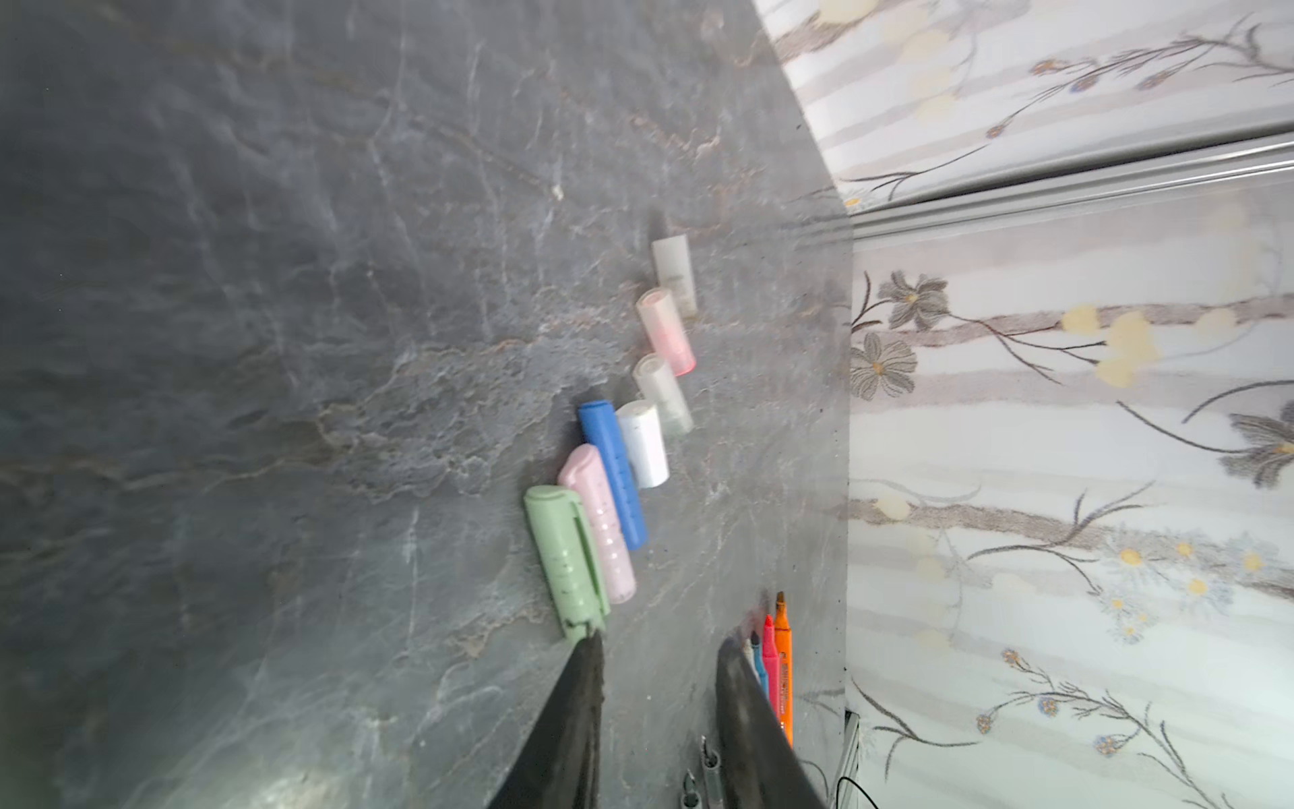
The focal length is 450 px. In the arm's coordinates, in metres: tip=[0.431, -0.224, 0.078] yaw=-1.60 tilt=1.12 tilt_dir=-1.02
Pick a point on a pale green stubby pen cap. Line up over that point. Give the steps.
Pale green stubby pen cap: at (565, 561)
Spot straight below the gripper: (471, 601)
Gap right in the image ≈ 0.025 m
Gap up in the image ≈ 0.006 m
Image right, in the arm's axes = (cos(yaw), sin(yaw)) = (cos(-1.60), sin(-1.60)) = (-0.029, -1.000)
Image up, in the arm's axes = (-sin(yaw), cos(yaw)) = (1.000, -0.029)
Move = gap right * image right + gap up * image up = 0.025 * (-0.029, -1.000) + 0.006 * (1.000, -0.029) = (0.005, -0.025) m
Target = tip + move = (0.431, -0.224) + (0.005, -0.025) = (0.436, -0.249) m
Distance to move = sqrt(0.005^2 + (-0.025)^2) = 0.025 m
Lined up before moving (within 0.02 m)? 0.025 >= 0.02, so no
